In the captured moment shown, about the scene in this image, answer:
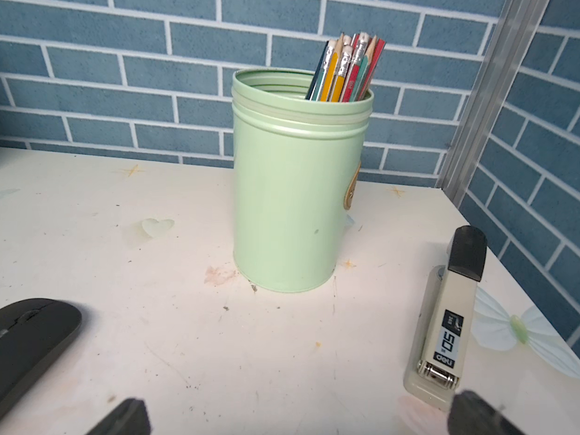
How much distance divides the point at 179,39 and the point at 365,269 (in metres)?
0.354

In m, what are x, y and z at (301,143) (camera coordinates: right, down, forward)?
(0.008, -0.048, 0.220)

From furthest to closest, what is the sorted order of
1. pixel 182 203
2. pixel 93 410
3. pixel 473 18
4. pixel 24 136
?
pixel 24 136 > pixel 473 18 > pixel 182 203 > pixel 93 410

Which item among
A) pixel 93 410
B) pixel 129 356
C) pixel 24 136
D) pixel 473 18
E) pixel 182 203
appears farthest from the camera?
pixel 24 136

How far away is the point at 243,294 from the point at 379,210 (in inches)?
9.05

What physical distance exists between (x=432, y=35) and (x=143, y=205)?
42.7cm

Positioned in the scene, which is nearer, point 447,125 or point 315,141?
point 315,141

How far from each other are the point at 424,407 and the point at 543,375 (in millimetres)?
112

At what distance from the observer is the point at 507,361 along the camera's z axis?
0.250 metres

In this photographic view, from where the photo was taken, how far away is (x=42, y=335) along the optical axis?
0.699 ft

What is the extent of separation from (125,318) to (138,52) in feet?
1.084

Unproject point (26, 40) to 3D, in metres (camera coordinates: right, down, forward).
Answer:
(-0.335, -0.209, 0.405)

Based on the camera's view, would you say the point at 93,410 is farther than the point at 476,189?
No

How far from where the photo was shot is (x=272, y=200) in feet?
0.803

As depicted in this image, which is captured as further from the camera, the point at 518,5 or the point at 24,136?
the point at 24,136

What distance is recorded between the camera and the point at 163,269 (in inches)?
11.52

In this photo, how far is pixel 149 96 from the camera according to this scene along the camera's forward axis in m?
0.444

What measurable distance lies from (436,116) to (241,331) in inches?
16.47

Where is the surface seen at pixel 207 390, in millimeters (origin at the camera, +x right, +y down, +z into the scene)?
(-55, 108, 206)

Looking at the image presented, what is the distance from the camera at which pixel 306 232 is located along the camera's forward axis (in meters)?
0.258

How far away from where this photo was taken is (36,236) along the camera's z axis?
1.019 feet

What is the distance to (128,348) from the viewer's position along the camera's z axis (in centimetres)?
22.6

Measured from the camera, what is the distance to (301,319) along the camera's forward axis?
0.857 ft
